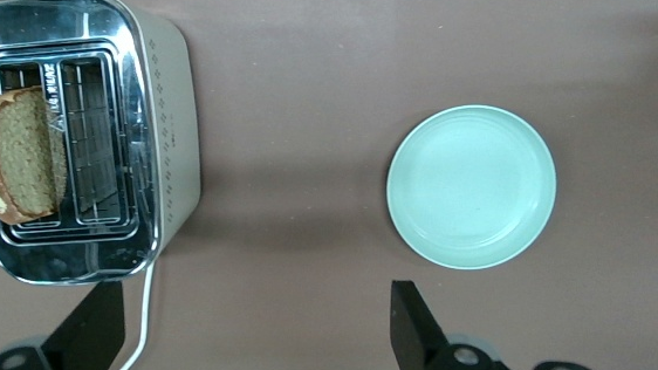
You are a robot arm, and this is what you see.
Prompt: Tell me how wide the blue plate at column 472, row 177 is. A rough figure will do.
Response: 20 centimeters

Prompt: What is the Euclidean distance between the blue plate at column 472, row 177 and the bread at column 16, row 149? A rough figure will do.
Response: 48 centimeters

